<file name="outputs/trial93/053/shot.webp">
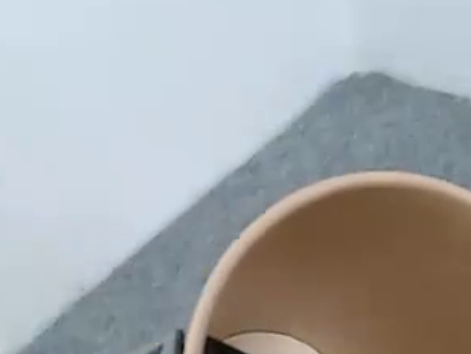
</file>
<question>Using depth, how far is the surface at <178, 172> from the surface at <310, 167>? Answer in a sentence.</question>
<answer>The surface at <178, 172> and the surface at <310, 167> sit about 125 mm from each other.</answer>
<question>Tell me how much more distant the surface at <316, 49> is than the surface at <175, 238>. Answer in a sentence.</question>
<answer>Depth-wise, the surface at <316, 49> exceeds the surface at <175, 238> by 140 mm.</answer>
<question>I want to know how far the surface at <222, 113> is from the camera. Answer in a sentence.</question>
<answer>In this image, the depth of the surface at <222, 113> is roughly 696 mm.</answer>
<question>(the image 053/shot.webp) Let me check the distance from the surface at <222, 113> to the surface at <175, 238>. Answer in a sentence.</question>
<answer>The straight-line distance between the surface at <222, 113> and the surface at <175, 238> is 131 mm.</answer>
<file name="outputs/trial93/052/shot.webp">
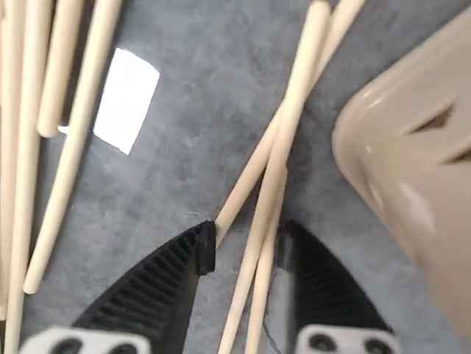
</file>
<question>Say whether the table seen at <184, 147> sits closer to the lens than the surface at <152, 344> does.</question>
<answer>no</answer>
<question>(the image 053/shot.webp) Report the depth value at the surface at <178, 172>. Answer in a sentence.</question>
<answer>In camera coordinates, the surface at <178, 172> has a depth of 669 mm.</answer>
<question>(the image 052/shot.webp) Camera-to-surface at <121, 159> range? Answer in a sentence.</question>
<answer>The surface at <121, 159> is at a depth of 111 mm.</answer>
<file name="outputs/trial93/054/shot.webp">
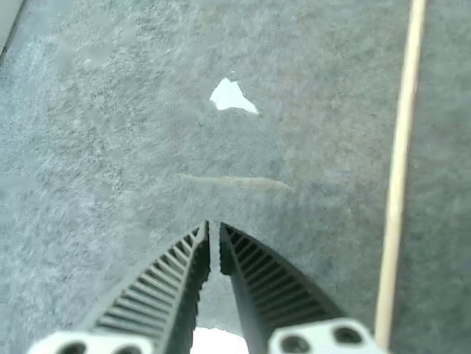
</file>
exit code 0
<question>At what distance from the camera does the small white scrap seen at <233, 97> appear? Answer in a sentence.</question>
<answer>The small white scrap seen at <233, 97> sits 193 mm from the camera.</answer>
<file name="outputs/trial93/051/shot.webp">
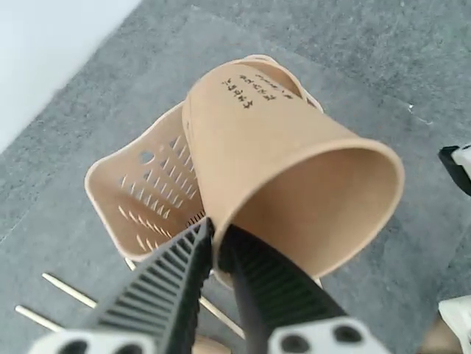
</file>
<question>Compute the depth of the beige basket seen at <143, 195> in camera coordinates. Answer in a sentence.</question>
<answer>The beige basket seen at <143, 195> sits 271 mm from the camera.</answer>
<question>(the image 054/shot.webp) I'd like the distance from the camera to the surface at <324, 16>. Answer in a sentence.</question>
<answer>Relative to the camera, the surface at <324, 16> sits at a depth of 191 mm.</answer>
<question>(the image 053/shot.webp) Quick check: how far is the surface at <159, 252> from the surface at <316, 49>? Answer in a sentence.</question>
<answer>The 3D distance between the surface at <159, 252> and the surface at <316, 49> comes to 294 mm.</answer>
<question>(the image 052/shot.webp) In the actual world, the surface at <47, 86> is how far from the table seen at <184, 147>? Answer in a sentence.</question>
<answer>The actual distance between the surface at <47, 86> and the table seen at <184, 147> is close to 44 mm.</answer>
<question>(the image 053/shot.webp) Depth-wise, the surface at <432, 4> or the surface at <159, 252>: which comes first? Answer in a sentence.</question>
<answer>Of the two, the surface at <432, 4> and the surface at <159, 252>, the one nearest the camera is the surface at <159, 252>.</answer>
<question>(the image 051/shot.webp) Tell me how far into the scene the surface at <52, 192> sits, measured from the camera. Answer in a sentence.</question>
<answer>From the lens, the surface at <52, 192> is about 402 mm away.</answer>
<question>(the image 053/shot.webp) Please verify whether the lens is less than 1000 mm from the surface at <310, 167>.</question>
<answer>yes</answer>
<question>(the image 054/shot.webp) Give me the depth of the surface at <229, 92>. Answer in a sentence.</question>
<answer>In camera coordinates, the surface at <229, 92> has a depth of 195 mm.</answer>
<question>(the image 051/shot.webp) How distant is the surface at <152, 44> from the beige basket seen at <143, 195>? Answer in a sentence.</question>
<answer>The segment joining the beige basket seen at <143, 195> and the surface at <152, 44> has a length of 288 mm.</answer>
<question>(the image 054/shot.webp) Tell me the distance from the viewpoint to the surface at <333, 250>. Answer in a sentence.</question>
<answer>The z-distance from the camera to the surface at <333, 250> is 158 mm.</answer>
